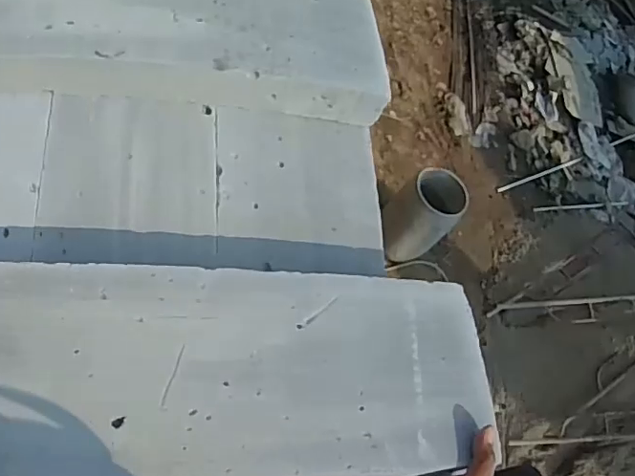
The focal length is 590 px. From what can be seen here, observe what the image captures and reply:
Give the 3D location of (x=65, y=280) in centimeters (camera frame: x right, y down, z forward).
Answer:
(-21.8, 3.4, 47.7)

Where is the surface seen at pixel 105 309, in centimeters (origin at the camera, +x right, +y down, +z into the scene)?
(-18.0, 6.0, 47.5)

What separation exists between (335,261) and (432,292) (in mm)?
125

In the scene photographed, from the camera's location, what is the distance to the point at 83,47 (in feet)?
1.941

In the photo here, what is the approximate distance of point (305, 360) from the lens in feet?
1.692

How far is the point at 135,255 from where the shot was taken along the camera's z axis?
0.589 meters

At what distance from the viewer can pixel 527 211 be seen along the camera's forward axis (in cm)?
513.6

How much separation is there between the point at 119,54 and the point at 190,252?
235mm

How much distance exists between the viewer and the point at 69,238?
0.579 m

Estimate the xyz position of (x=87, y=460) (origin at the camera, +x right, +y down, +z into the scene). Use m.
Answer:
(-0.170, 0.169, 0.397)

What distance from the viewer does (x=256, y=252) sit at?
0.637 m

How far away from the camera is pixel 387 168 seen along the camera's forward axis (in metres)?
4.980

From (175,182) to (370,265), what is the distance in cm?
24.2

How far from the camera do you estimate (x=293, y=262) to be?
0.656m

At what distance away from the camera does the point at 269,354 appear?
1.658ft
